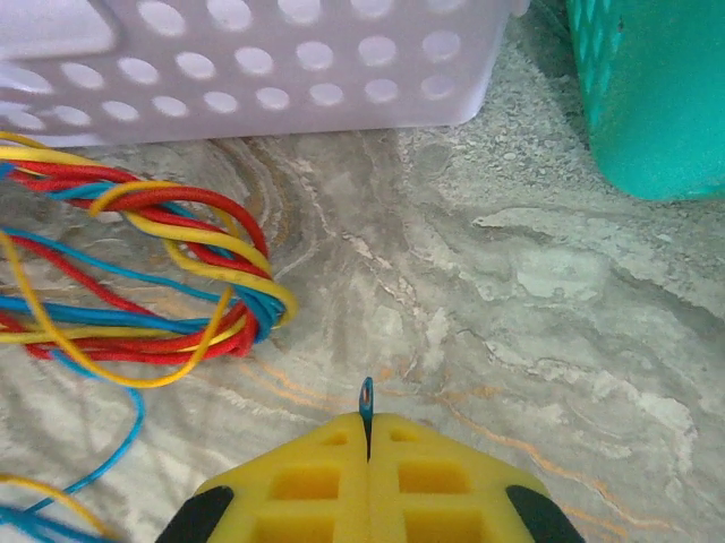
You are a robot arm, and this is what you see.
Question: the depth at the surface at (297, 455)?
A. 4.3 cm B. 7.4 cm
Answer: B

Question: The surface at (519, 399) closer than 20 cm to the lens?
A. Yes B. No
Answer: A

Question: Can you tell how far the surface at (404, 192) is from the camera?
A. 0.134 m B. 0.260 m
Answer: A

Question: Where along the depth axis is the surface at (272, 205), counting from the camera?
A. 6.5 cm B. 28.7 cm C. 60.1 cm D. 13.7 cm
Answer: D

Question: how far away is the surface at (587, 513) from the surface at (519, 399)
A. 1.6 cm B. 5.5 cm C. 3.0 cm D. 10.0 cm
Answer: C

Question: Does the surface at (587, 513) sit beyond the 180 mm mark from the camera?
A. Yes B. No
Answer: B

